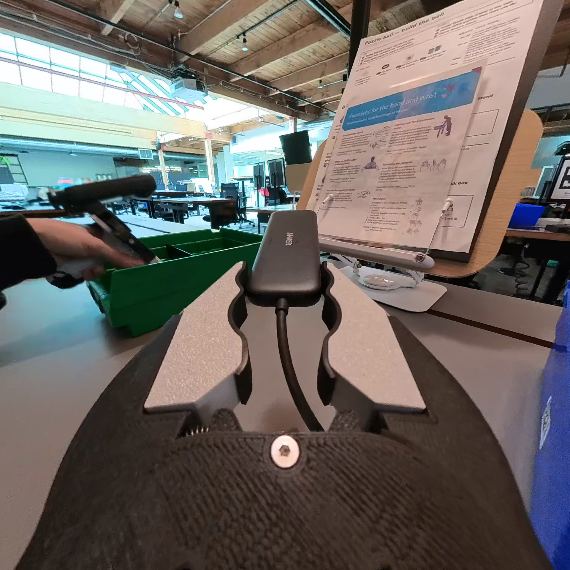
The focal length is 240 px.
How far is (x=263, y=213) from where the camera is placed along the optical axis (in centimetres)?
236.7

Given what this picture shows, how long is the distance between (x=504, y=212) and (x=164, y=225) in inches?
49.05

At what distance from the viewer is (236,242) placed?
56.9 cm

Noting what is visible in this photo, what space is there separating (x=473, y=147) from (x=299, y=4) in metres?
5.184

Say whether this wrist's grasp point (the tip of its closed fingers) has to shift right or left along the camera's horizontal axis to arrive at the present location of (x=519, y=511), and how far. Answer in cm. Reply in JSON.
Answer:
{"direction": "right", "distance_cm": 4.4}

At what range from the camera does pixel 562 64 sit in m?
4.583

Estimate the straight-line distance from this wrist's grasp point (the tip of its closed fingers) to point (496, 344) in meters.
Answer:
0.339

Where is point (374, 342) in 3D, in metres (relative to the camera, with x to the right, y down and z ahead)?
(0.030, 0.019, 0.080)

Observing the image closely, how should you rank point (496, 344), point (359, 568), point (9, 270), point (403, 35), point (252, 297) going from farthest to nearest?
point (403, 35)
point (496, 344)
point (9, 270)
point (252, 297)
point (359, 568)

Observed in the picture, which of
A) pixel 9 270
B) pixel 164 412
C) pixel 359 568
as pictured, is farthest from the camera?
pixel 9 270

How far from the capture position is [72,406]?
0.754 ft

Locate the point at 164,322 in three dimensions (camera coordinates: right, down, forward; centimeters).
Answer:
(-18.0, 5.6, 35.7)

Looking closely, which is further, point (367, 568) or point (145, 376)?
point (145, 376)

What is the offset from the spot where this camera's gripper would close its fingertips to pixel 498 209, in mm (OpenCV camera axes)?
(269, -81, 149)

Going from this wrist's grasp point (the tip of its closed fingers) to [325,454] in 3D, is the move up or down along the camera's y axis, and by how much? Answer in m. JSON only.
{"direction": "down", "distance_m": 0.049}

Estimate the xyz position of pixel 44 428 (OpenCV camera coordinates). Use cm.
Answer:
(-21.0, 12.5, 20.8)

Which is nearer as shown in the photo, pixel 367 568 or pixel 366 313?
pixel 367 568

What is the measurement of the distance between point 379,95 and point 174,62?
6259 mm

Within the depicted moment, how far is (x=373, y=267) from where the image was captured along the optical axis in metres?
0.610

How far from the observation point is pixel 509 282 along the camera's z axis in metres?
2.390

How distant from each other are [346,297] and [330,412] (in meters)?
0.168

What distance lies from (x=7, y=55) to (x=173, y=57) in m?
2.614

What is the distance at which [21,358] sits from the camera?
0.966ft

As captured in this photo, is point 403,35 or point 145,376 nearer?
point 145,376

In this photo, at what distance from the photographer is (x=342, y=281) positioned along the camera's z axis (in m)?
0.113

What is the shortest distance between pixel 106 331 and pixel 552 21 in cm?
73.8

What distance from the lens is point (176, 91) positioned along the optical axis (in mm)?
4574
